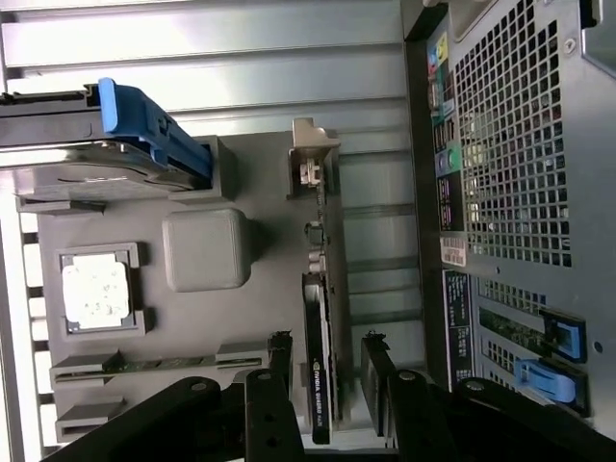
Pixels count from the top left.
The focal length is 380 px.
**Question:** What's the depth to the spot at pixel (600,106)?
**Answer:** Maybe 12.1 cm.

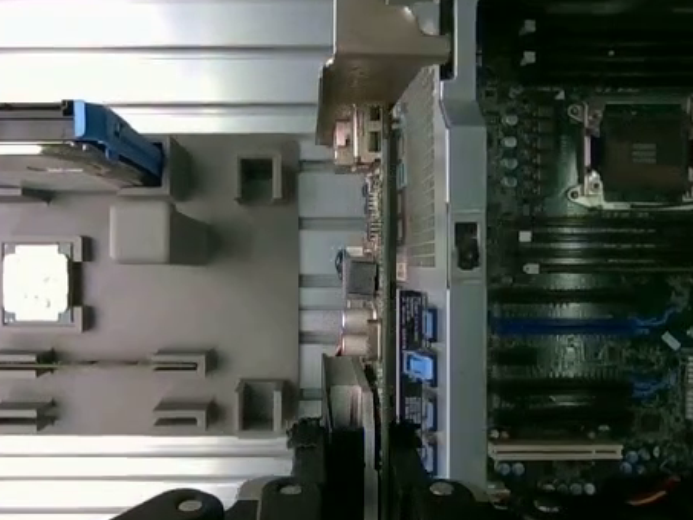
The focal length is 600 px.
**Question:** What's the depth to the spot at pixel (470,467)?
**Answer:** Maybe 25.1 cm.

